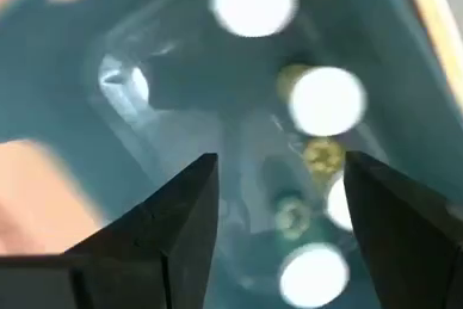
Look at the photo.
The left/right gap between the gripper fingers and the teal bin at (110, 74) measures 8 cm left.
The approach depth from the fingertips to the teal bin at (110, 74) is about 9 cm.
